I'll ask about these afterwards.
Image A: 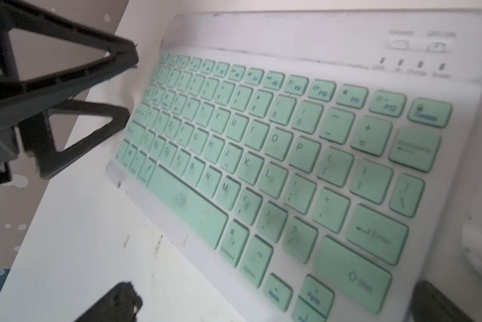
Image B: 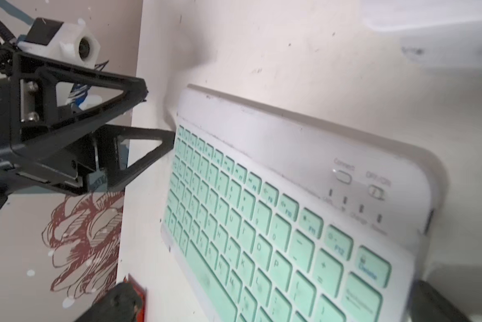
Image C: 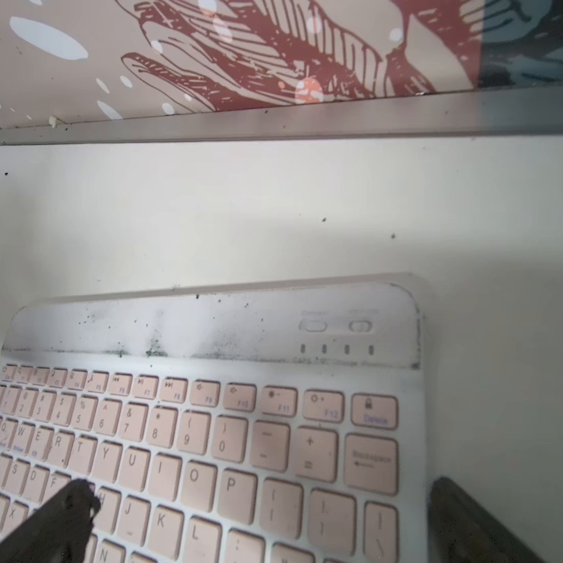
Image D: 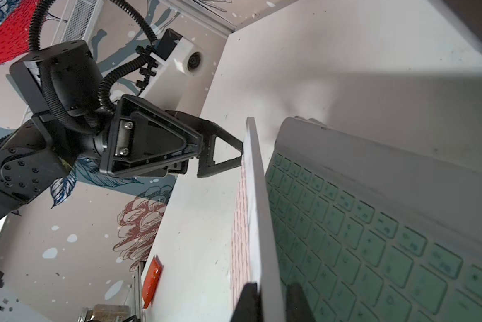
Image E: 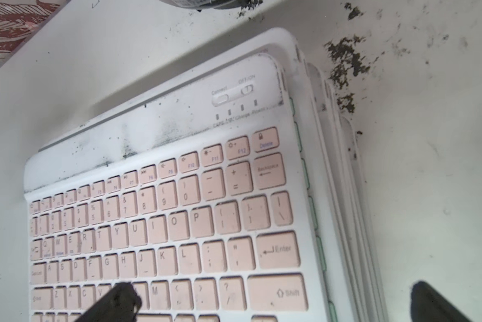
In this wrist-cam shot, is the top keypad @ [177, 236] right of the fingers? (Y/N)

N

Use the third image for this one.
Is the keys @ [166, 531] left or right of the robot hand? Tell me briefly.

Looks like left.

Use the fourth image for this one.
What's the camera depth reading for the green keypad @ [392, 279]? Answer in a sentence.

The green keypad @ [392, 279] sits about 13.6 cm away.

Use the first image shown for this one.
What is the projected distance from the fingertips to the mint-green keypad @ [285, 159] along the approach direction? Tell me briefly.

Approx. 6.3 cm.

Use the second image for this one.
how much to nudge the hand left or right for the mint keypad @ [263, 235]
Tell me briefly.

Probably 0.5 cm to the left.

